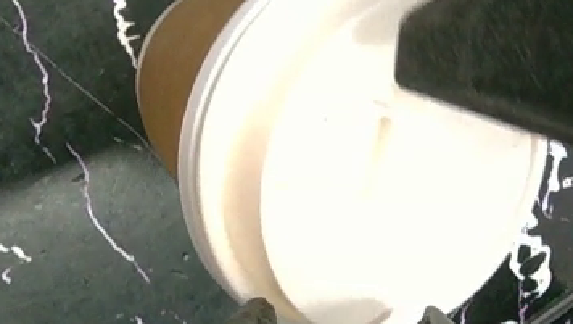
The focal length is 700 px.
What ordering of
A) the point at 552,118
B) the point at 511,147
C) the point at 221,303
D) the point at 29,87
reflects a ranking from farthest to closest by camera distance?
the point at 221,303 → the point at 29,87 → the point at 511,147 → the point at 552,118

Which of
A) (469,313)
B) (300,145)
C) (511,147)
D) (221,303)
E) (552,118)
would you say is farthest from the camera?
(469,313)

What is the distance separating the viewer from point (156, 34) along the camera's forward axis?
212 mm

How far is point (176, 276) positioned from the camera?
0.799 ft

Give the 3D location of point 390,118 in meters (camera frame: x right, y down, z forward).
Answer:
(0.021, -0.008, 0.137)

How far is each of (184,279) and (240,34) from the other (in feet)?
0.438

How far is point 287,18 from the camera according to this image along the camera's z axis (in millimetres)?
129

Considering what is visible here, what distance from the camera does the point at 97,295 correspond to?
0.762 ft

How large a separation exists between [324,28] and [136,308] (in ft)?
0.479

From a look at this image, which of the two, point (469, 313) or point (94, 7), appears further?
point (469, 313)

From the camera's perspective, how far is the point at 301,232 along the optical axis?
13.7cm

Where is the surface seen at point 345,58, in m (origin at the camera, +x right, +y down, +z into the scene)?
(0.011, -0.019, 0.129)

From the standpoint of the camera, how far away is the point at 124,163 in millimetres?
225

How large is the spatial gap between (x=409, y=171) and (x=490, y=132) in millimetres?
22

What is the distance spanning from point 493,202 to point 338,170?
0.042m

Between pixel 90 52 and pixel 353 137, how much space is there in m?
0.106

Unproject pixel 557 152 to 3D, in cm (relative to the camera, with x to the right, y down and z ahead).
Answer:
(12.6, -0.5, 31.5)

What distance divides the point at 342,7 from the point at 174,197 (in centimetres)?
12.2

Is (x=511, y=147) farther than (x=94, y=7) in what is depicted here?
No

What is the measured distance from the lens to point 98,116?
21.7cm

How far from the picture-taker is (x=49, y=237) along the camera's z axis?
0.220 meters

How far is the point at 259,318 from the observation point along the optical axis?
0.441 ft

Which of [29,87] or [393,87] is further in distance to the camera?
[29,87]
